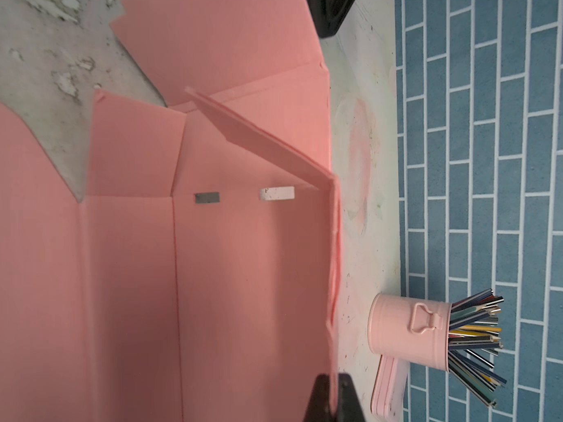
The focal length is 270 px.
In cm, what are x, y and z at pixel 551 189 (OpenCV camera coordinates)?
(45.6, -3.7, 39.6)

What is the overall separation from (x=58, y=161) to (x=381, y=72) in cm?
46.4

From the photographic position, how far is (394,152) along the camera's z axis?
1.698 feet

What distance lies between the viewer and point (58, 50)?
141mm

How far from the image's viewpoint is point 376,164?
438 mm

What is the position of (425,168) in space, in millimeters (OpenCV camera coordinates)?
(297, -81, 527)

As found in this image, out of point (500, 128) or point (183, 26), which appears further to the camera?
point (500, 128)

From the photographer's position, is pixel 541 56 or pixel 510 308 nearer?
pixel 541 56

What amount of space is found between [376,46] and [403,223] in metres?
0.32

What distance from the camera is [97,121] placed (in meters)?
0.15

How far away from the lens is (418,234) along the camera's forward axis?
544 millimetres

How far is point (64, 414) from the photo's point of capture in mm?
129

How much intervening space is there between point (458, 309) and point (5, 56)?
0.45 meters

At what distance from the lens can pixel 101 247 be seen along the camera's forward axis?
0.15 m

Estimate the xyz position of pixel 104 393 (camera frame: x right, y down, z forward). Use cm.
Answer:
(-8.1, 8.1, 14.1)

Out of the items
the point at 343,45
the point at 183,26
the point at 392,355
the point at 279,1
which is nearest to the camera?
the point at 279,1

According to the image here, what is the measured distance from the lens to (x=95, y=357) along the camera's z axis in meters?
0.14

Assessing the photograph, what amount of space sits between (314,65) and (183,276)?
0.13 meters

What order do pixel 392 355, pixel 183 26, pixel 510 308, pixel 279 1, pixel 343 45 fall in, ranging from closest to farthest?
pixel 279 1 → pixel 183 26 → pixel 343 45 → pixel 392 355 → pixel 510 308

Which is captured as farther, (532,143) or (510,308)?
(510,308)

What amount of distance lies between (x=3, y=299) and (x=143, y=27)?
0.12 metres

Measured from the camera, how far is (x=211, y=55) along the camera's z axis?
13.9cm

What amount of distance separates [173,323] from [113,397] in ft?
0.13
